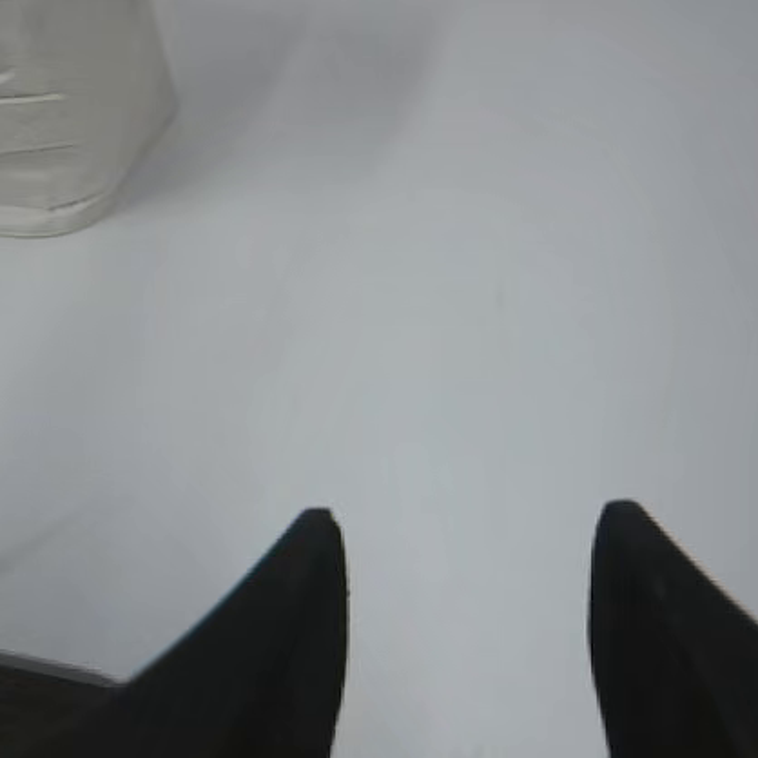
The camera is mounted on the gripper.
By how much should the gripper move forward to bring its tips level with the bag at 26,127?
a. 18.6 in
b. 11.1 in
b.
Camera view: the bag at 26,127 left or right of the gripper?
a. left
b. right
a.
